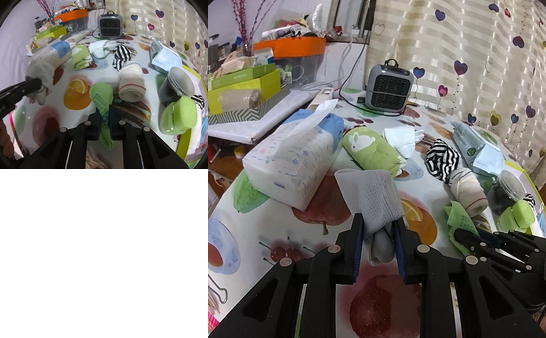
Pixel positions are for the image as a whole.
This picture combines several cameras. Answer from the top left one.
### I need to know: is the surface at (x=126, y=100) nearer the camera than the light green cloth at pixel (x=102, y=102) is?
no

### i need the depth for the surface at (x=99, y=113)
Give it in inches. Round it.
4 in

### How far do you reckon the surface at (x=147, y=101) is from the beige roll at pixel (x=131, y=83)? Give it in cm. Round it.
6 cm

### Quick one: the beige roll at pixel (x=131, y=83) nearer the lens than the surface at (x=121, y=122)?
no

